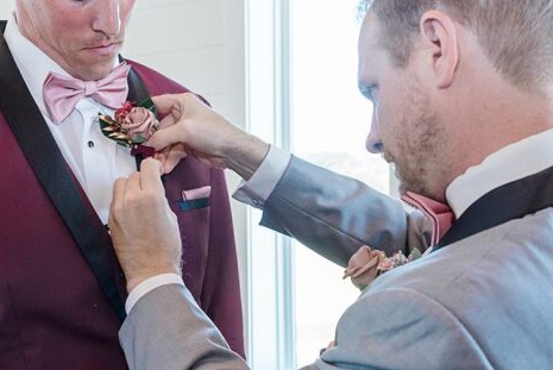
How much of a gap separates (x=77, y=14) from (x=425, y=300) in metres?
0.67

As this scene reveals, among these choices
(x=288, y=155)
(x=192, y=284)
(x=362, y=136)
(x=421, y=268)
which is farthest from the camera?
(x=362, y=136)

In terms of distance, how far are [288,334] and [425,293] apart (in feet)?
8.19

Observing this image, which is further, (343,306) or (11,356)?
(343,306)

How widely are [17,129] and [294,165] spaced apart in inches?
24.0

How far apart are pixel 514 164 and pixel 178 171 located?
612mm

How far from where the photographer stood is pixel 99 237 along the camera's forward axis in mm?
1092

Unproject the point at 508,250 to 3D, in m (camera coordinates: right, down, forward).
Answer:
(0.22, 0.07, 0.81)

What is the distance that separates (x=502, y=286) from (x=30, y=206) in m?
0.63

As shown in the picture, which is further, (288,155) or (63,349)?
(288,155)

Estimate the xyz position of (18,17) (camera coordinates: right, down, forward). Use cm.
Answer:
(-41, -27, 121)

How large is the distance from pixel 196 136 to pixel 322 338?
79.9 inches

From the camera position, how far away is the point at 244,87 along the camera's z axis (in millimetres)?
3049

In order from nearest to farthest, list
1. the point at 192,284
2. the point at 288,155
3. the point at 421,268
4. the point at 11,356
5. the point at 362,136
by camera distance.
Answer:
the point at 421,268
the point at 11,356
the point at 192,284
the point at 288,155
the point at 362,136

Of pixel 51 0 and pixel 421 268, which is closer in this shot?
pixel 421 268

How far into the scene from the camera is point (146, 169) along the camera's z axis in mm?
1145

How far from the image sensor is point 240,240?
3.10 metres

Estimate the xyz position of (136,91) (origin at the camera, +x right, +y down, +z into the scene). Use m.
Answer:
(-0.24, -0.16, 1.34)

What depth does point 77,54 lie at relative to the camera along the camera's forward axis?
119 cm

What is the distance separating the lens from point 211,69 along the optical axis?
124 inches

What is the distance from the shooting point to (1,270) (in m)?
1.04

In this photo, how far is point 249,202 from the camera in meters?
1.56

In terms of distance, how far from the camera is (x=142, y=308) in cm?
101
